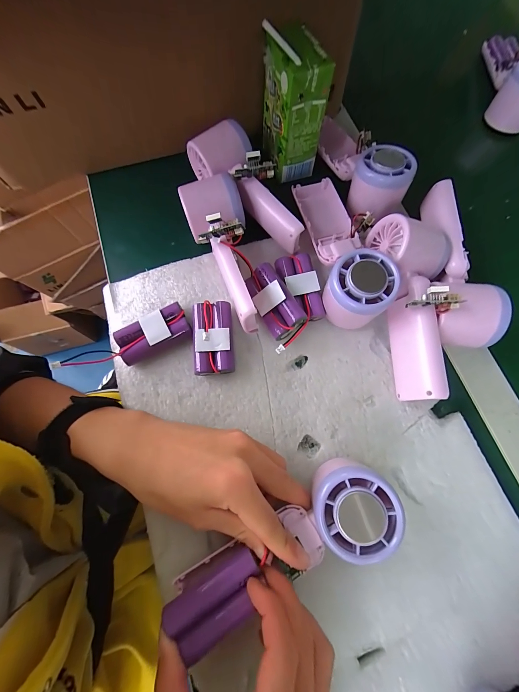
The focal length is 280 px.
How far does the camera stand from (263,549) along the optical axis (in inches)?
7.23

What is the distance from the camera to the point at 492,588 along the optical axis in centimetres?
21.1

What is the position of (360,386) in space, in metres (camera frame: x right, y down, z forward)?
(0.093, 0.038, 0.257)

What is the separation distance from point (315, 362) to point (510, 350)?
0.479m

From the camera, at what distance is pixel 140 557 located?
311 millimetres

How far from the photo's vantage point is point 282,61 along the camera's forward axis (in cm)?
24.5

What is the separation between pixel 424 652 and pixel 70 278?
2.776ft

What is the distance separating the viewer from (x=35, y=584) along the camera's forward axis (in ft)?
0.679

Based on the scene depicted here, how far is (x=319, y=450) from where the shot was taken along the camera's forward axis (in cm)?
24.4

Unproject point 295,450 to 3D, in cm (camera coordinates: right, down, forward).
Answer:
(3.2, 9.1, 24.2)

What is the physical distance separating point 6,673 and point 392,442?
0.919 feet

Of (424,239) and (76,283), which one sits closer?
(424,239)

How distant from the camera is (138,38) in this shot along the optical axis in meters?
0.217

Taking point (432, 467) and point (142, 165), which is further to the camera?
point (142, 165)

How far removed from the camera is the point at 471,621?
205 millimetres

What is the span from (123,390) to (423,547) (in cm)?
28.2

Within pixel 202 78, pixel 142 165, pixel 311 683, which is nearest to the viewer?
pixel 311 683

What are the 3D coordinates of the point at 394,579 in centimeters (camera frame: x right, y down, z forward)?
(10.3, 17.7, 21.2)

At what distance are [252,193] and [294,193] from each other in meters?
0.051

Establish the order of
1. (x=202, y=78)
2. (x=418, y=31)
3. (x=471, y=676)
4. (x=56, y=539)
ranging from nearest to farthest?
(x=471, y=676), (x=56, y=539), (x=202, y=78), (x=418, y=31)

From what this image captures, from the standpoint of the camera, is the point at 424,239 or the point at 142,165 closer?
the point at 424,239

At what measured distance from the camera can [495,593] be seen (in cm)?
21.0

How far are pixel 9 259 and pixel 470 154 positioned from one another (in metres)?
0.860
